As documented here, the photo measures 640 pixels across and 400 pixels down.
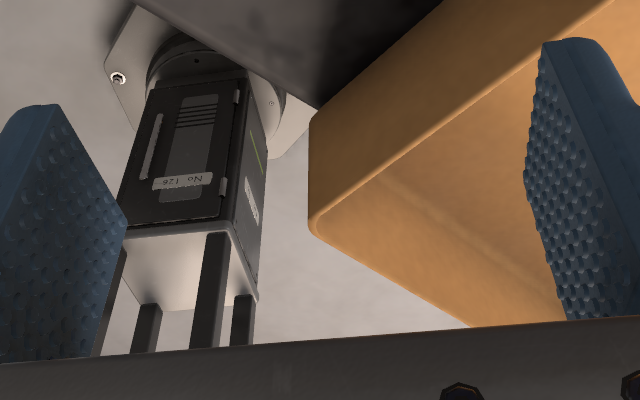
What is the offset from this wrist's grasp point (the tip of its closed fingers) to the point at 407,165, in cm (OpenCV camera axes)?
(4.2, -0.3, 14.1)

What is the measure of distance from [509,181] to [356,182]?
0.11 meters

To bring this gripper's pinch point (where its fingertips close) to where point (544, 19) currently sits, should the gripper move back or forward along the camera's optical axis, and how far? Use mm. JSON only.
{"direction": "forward", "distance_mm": 36}

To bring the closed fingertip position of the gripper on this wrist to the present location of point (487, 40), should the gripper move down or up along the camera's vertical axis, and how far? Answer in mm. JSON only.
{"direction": "up", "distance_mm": 36}

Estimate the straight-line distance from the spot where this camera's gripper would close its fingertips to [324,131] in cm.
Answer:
10.5

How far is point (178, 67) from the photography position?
98.1 cm

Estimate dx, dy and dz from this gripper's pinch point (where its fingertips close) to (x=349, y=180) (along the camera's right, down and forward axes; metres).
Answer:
(0.013, 0.006, 0.073)

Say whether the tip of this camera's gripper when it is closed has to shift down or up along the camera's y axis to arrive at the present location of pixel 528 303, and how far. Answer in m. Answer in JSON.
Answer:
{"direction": "down", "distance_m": 0.067}

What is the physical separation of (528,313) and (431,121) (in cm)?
16.8

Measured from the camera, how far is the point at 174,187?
0.80 m

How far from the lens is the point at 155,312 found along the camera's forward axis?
2.753 feet

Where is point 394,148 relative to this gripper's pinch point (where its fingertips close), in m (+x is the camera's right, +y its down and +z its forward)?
(0.027, -0.004, 0.062)

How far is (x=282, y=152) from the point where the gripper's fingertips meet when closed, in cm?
107.8

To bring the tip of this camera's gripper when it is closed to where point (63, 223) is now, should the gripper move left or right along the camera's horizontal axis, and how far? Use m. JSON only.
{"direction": "left", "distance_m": 0.047}

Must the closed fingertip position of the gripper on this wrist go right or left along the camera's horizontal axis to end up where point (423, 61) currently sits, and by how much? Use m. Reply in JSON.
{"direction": "right", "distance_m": 0.038}

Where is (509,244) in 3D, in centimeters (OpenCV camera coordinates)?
(9.8, 2.3, 31.3)

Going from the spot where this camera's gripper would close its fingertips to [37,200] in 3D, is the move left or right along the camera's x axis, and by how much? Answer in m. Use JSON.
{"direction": "left", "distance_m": 0.049}

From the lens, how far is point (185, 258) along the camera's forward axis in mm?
779

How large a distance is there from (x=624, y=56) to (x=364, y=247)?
123 millimetres

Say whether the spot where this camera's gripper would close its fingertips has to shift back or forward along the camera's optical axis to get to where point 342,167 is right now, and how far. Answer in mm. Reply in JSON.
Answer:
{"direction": "forward", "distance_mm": 81}
